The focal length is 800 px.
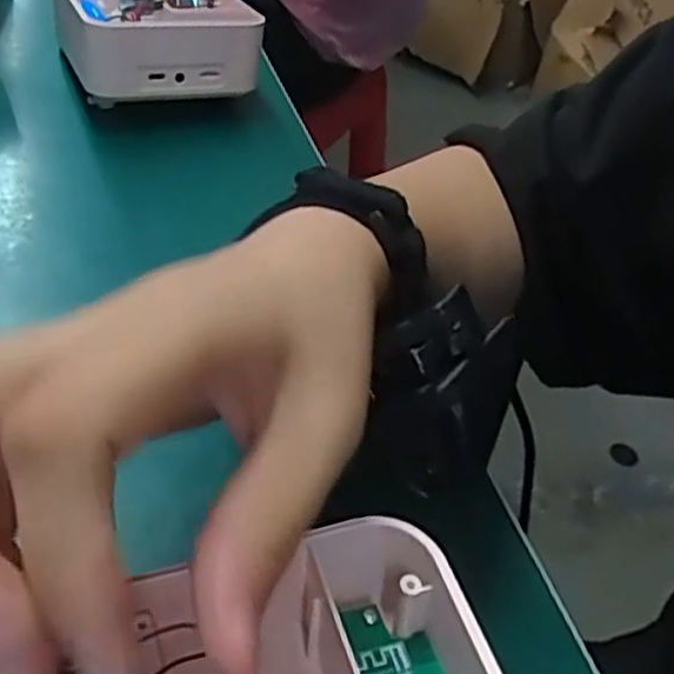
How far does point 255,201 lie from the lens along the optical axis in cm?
46.0

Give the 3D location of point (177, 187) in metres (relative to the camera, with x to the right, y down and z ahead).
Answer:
(-0.089, -0.084, 0.434)

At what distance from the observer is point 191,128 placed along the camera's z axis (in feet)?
1.39

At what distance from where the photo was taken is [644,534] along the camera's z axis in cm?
120.5

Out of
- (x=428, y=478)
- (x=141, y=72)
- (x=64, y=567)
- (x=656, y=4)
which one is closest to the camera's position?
(x=64, y=567)

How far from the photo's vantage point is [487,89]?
2002 mm

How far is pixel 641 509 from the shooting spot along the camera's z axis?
1203mm

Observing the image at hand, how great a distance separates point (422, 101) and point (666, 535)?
112.2cm

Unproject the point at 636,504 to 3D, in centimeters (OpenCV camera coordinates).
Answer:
(40.6, 22.4, 120.2)

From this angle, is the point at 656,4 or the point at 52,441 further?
the point at 656,4

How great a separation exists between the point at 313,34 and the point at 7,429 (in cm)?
81.8

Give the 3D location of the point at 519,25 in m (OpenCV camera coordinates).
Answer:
(0.437, -0.756, 1.936)

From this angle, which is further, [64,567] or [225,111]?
[225,111]

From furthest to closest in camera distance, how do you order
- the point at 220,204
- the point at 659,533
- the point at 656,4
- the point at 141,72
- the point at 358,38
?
the point at 656,4 → the point at 659,533 → the point at 358,38 → the point at 220,204 → the point at 141,72

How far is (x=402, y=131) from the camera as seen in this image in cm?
194.0

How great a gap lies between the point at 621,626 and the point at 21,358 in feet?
3.96

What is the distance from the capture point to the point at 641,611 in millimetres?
1198

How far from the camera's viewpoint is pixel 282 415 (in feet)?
0.53

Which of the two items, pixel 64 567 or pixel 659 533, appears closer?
pixel 64 567

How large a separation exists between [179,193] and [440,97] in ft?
5.31

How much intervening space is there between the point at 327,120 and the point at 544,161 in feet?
2.72

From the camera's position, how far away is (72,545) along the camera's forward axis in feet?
0.39

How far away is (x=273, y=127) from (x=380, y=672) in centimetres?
32.1
